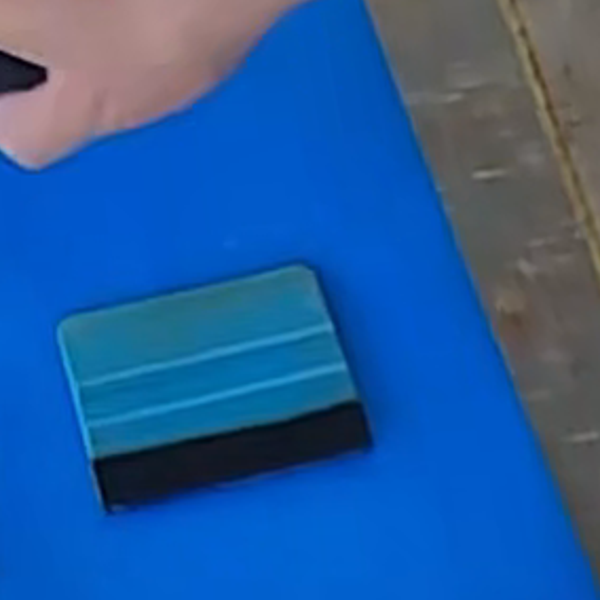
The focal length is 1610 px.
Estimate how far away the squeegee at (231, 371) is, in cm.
57.2
